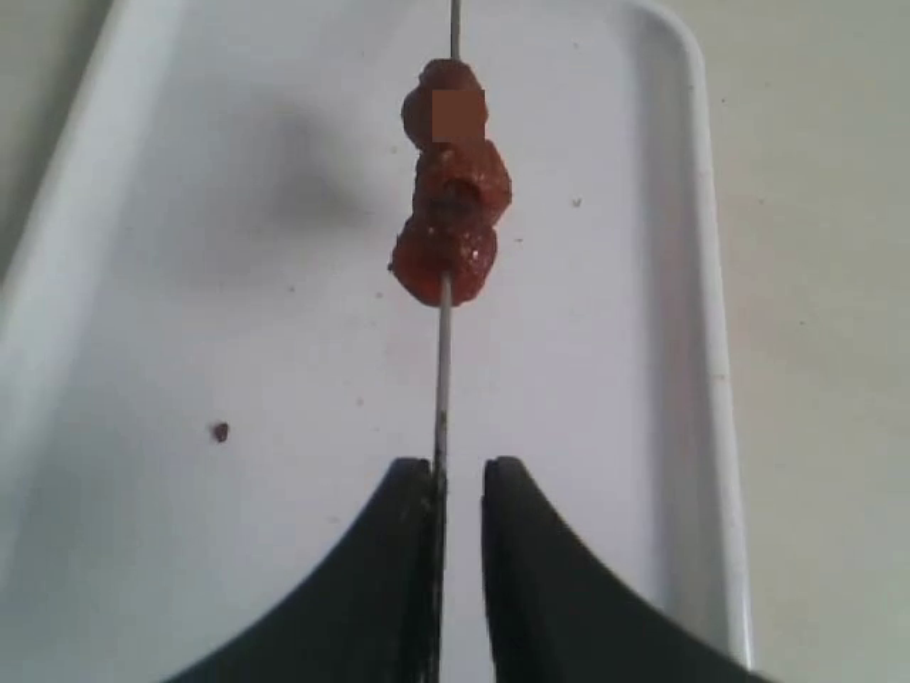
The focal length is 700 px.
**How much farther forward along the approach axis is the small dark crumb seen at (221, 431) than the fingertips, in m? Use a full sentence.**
Measured along the approach axis, the fingertips are short of the small dark crumb seen at (221, 431) by 0.059 metres.

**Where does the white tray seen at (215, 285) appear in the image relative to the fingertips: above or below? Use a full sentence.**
In the image, the white tray seen at (215, 285) is above the fingertips.

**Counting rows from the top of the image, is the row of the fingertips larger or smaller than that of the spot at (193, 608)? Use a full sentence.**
The row number is smaller for the fingertips.

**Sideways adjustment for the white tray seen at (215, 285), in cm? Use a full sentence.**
I need to move sideways to line up with the white tray seen at (215, 285), and the move is 6.7 centimetres left.

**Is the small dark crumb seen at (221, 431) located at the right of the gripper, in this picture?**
No.

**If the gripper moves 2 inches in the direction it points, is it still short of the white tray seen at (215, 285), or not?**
Yes.

